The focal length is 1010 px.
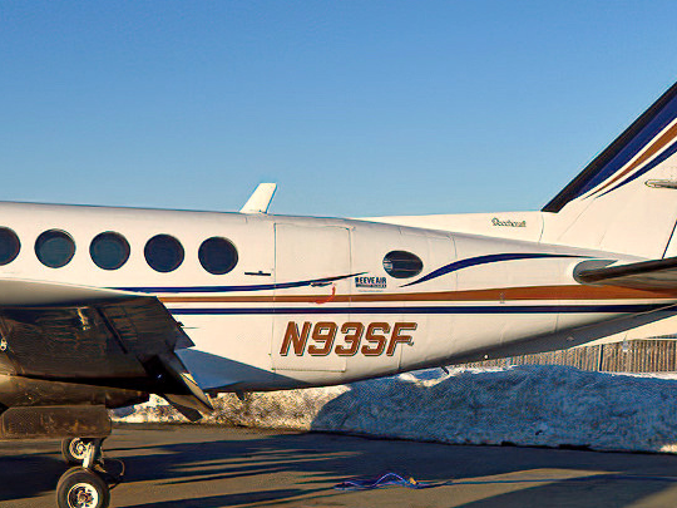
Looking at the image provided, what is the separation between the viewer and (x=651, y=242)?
13.3 metres

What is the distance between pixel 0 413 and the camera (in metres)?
10.1

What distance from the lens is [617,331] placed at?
41.8 feet

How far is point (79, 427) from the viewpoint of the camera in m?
9.96

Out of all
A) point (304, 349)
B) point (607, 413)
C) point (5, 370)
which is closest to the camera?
point (5, 370)

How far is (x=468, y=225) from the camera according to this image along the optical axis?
1283 cm

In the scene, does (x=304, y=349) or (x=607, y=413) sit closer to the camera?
(x=304, y=349)

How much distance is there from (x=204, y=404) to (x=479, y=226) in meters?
4.29

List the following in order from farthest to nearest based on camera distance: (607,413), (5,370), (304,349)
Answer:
(607,413) → (304,349) → (5,370)

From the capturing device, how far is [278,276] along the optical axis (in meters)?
11.6

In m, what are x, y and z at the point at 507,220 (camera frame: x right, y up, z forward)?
(2.08, 0.40, 12.96)

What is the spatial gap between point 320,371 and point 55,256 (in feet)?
10.8

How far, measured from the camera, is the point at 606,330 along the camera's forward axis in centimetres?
1269

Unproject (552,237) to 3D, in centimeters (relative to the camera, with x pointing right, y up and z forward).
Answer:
(265, 18, 1300)

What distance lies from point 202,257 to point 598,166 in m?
5.33

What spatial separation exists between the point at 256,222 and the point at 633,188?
4.95m

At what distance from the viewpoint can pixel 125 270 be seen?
437 inches

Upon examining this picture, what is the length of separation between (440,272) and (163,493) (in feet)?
13.5

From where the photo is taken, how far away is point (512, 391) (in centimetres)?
1766

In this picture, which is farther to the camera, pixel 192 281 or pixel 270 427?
pixel 270 427

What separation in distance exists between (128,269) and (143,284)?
236 mm

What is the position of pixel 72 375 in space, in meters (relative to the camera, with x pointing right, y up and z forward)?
(-2.65, -1.20, 9.81)

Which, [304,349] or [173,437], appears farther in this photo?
[173,437]
